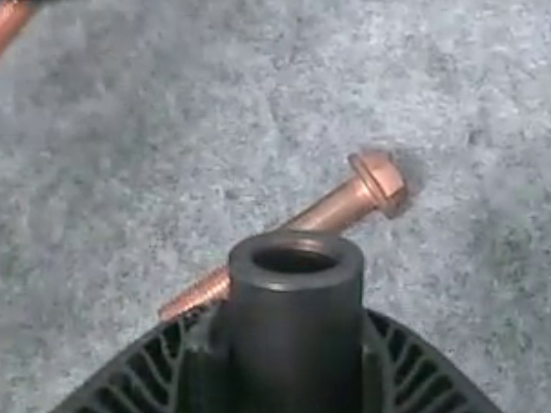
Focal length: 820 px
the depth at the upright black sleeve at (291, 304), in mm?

101 mm.

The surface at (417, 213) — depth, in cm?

22.5 cm.

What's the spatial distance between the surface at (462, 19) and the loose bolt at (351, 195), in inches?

2.7 in.

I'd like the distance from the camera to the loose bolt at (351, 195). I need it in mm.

218 mm.

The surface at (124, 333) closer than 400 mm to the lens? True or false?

True.

